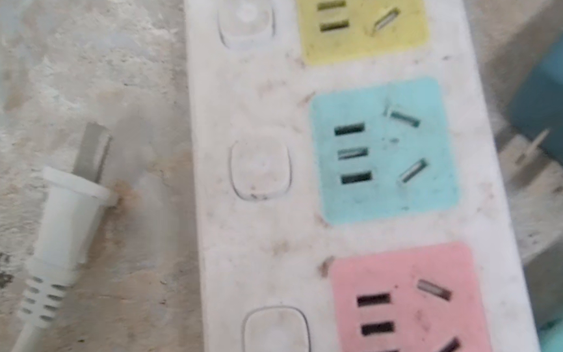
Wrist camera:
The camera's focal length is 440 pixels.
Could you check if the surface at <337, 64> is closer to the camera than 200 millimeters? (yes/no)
Yes.

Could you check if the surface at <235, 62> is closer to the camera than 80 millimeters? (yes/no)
No.

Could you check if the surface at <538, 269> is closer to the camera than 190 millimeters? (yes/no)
Yes.

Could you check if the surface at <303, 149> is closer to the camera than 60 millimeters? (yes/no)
No.

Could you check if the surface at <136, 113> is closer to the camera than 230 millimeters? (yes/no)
Yes.

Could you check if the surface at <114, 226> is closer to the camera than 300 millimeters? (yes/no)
Yes.

